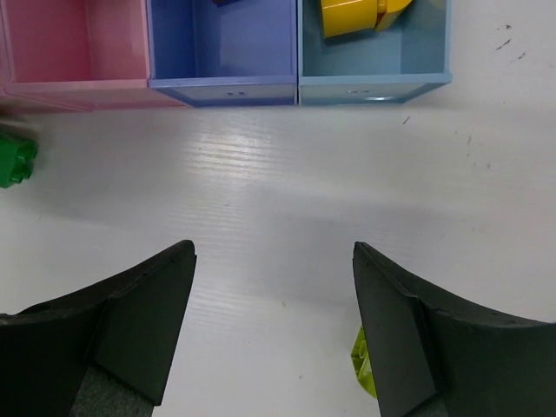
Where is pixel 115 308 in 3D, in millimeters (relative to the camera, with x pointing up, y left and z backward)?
(-25, 42, -83)

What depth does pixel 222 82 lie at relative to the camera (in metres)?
0.167

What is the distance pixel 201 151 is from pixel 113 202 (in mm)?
78

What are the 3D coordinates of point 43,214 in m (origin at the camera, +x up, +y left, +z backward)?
(-0.006, 0.185, -0.257)

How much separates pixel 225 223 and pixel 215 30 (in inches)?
5.29

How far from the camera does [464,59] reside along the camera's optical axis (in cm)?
23.0

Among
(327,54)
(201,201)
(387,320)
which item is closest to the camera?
(387,320)

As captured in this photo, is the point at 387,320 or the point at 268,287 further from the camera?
the point at 268,287

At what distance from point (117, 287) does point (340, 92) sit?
15.1 cm

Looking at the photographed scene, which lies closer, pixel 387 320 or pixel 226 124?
pixel 387 320

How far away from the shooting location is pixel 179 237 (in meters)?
0.256

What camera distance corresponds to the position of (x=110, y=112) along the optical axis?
0.245 meters

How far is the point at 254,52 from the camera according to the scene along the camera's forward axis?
232mm

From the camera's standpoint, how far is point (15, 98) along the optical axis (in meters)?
0.187

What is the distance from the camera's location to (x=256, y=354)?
26.6 cm

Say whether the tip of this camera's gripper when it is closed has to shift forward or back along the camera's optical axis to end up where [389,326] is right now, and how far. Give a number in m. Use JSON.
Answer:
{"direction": "back", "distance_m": 0.053}

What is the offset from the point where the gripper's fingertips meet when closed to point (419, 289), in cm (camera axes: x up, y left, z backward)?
(-0.3, -4.2, 5.8)

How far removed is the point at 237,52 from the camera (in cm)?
23.2

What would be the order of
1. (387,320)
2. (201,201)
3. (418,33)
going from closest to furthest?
(387,320)
(418,33)
(201,201)

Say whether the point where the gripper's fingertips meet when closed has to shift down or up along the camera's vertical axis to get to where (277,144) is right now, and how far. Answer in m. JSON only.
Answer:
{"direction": "up", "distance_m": 0.063}

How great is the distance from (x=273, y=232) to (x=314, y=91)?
10.9 centimetres

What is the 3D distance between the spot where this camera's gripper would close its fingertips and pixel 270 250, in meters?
0.106

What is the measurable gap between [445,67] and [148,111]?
19.3 cm

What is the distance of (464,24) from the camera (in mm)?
227

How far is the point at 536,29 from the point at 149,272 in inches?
10.99

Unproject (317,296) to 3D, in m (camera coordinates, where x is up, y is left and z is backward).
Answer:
(-0.068, -0.024, -0.258)

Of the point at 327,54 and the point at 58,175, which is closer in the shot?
the point at 327,54
